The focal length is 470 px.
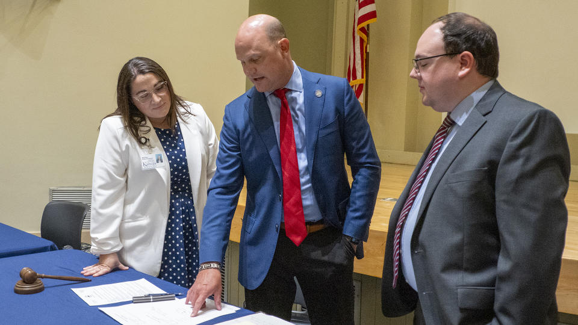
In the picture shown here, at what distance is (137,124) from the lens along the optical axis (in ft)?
6.36

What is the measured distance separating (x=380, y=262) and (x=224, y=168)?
0.92m

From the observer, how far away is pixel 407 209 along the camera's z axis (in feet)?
4.02

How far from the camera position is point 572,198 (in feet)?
11.2

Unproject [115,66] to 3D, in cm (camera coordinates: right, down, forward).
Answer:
(-170, -94, 456)

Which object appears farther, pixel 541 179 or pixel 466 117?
pixel 466 117

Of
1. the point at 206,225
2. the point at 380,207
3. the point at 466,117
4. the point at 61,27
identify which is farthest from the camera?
the point at 61,27

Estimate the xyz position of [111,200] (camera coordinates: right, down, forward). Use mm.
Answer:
(-701, 151, 1839)

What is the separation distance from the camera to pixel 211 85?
17.2ft

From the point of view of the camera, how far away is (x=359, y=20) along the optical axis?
5891 mm

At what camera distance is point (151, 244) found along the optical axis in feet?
6.29

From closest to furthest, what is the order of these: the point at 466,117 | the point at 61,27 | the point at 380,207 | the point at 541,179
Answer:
the point at 541,179
the point at 466,117
the point at 380,207
the point at 61,27

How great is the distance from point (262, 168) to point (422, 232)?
2.17ft

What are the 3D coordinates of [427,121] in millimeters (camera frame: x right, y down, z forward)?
(1853, -543, 6215)

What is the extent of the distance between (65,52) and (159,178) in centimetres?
306

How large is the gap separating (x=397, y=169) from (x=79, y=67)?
11.9ft

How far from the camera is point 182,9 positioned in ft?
16.3

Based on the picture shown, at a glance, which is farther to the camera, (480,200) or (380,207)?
(380,207)

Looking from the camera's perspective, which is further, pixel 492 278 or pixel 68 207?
pixel 68 207

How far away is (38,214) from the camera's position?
429 cm

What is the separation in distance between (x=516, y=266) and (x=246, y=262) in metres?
0.93

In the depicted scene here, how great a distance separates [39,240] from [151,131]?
90 cm

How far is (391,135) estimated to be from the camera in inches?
251
